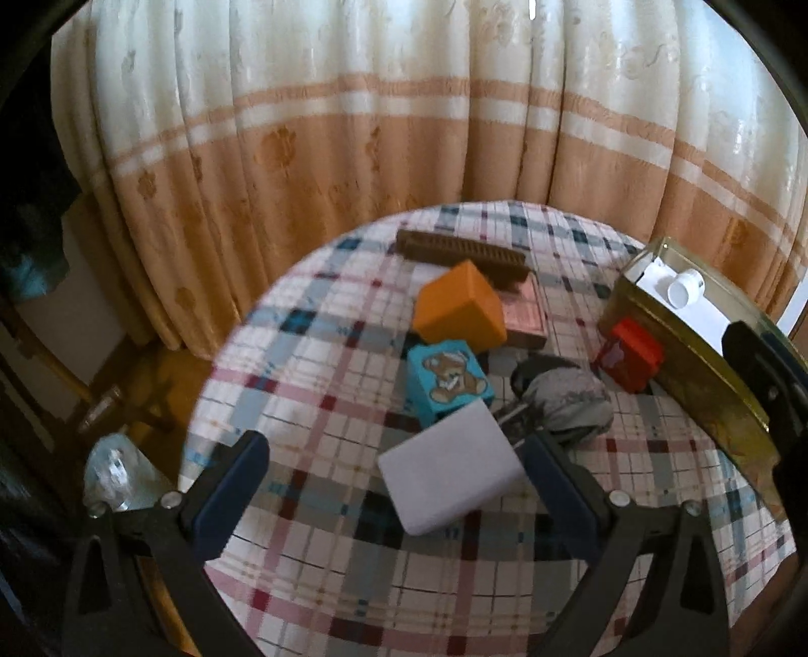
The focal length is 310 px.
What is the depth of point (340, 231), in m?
0.584
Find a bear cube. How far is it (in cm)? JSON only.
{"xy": [444, 375], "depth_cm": 14.3}
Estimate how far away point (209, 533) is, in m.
0.059
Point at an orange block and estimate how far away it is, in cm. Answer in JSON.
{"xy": [458, 307], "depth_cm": 15.5}
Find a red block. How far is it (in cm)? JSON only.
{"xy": [629, 357], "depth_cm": 15.7}
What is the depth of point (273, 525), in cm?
11.1
